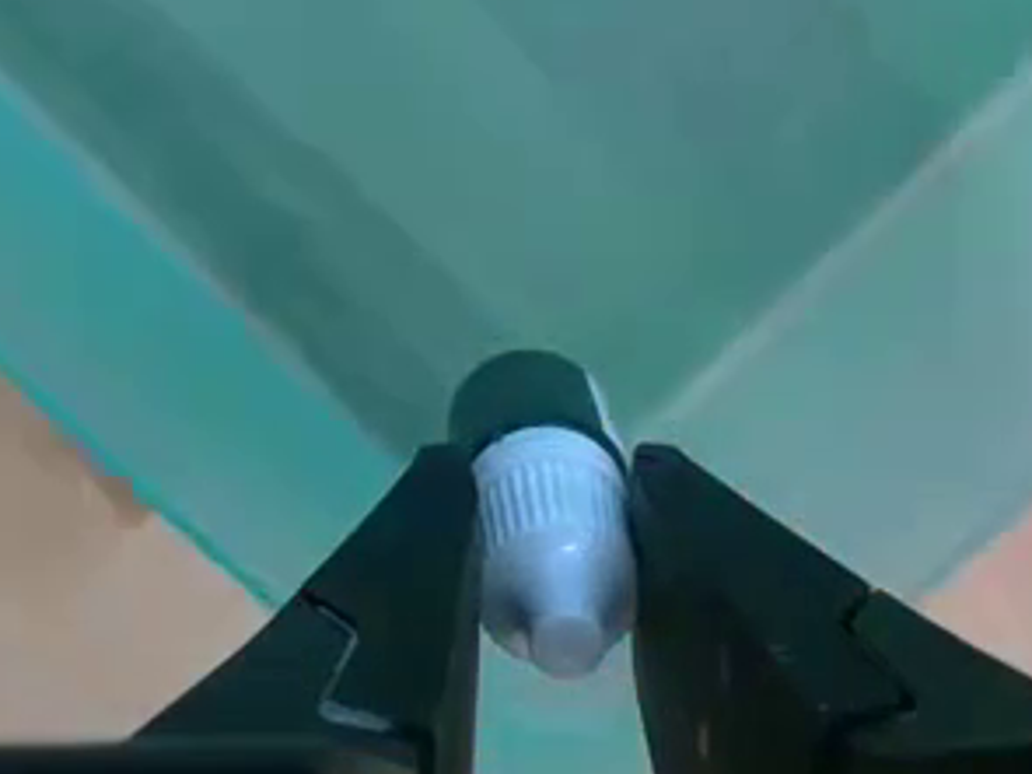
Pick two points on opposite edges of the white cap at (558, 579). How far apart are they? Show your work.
True size ≈ 2.2 cm
Edge pixels: (548, 427), (565, 679)
Size in the image = √((565 - 548)² + (679 - 427)²) = 253 px
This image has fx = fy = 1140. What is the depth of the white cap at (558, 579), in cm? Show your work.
Depth = focal length × true size / size in the image = 1140 × 2.2 / 253 = 9.9 cm
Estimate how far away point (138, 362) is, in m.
0.176
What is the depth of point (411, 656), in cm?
6.7
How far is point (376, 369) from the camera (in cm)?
18.1
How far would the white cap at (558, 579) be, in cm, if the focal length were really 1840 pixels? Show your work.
Depth = focal length × true size / size in the image = 1840 × 2.2 / 253 = 16.0 cm
